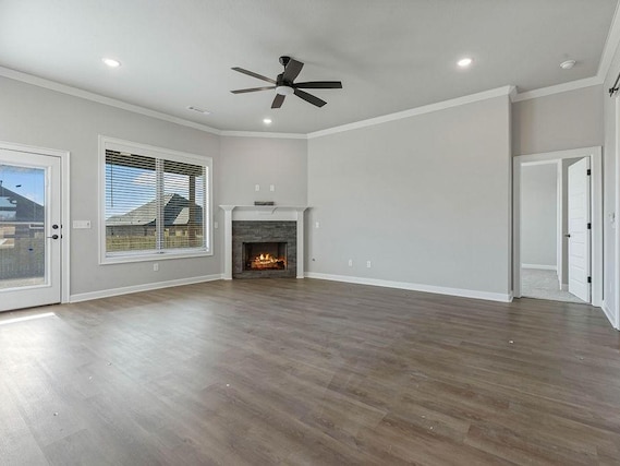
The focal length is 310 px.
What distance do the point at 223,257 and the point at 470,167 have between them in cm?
493

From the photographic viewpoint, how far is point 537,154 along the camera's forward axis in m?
4.45

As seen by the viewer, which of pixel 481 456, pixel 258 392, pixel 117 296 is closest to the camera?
pixel 481 456

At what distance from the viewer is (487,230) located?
4.57 metres

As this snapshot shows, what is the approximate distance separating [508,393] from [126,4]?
14.2 ft

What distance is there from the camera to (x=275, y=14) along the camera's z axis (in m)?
2.93

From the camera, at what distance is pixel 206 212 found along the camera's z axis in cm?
647

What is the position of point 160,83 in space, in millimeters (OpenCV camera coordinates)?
(-2059, -2070, 4426)

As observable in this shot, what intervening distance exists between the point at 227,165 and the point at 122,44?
10.7 ft

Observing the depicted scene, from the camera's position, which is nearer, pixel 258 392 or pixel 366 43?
pixel 258 392

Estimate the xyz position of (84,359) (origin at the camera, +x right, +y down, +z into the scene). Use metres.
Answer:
(-1.87, 1.05, 2.68)

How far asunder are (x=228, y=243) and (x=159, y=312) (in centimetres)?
263

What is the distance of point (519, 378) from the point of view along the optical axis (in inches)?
86.5

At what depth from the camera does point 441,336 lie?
121 inches

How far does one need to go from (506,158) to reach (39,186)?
6543 millimetres

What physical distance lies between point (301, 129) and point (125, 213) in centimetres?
360

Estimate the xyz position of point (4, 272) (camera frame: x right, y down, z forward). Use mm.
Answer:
(-3932, 507, 4212)

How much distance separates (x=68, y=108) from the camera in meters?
4.64

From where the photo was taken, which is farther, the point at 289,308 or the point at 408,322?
the point at 289,308

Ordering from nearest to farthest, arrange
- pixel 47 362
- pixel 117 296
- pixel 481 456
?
pixel 481 456 < pixel 47 362 < pixel 117 296

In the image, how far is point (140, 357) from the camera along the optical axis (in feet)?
8.87

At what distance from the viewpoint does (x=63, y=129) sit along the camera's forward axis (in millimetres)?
4608
